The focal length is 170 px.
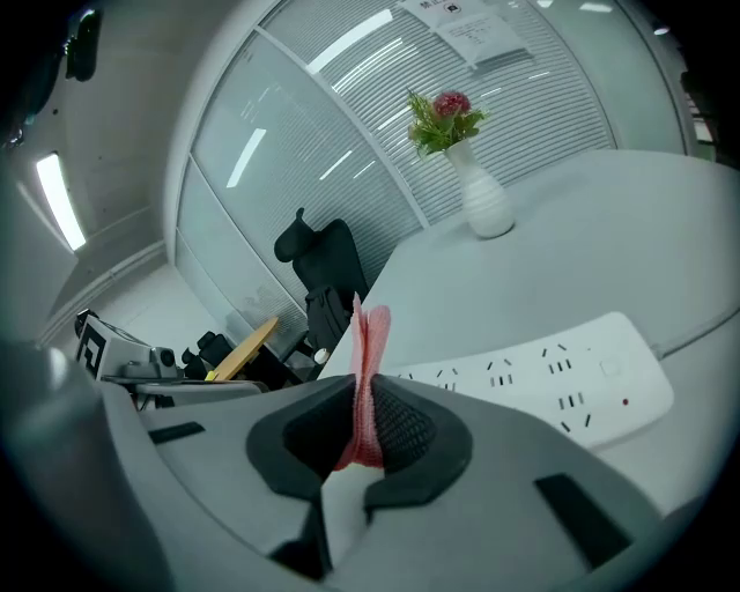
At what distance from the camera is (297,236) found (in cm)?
80.8

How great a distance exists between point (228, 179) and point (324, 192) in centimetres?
84.3

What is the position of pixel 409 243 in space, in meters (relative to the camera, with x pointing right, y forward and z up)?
(0.178, 0.705, 0.204)

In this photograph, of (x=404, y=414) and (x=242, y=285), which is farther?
(x=242, y=285)

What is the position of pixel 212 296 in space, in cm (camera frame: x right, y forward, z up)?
(-221.6, 200.9, -6.5)

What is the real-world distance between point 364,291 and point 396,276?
1.094 feet

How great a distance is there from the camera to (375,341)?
0.11 metres

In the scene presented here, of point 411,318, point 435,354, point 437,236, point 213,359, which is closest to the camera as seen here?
point 435,354

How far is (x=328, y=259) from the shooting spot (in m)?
0.85

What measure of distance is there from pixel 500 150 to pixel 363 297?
86.3 centimetres

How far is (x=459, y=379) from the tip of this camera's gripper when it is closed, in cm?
8.4

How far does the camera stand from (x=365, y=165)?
0.70 m

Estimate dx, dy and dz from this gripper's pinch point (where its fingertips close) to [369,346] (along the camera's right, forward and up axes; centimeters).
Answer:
(0.8, 0.0, 1.9)

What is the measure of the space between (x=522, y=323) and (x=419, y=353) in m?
0.12

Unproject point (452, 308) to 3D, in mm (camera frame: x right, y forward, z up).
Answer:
(124, 238, -23)

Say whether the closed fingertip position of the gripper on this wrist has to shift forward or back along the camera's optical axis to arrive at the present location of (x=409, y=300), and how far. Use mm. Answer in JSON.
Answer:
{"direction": "forward", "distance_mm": 226}

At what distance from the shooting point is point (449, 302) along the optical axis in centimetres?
25.4

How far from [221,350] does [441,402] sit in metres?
3.52

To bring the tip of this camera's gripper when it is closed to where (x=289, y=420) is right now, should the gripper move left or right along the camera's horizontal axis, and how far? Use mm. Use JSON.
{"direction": "left", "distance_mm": 22}

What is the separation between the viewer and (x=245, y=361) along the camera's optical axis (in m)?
0.92

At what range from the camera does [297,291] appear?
129.1cm

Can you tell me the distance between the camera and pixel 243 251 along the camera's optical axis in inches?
49.67

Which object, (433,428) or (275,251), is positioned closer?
(433,428)

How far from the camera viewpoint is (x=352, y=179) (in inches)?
29.65

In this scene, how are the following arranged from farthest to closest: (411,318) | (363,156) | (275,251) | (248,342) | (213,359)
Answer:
(213,359)
(248,342)
(275,251)
(363,156)
(411,318)

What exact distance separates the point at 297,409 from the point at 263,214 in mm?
1300
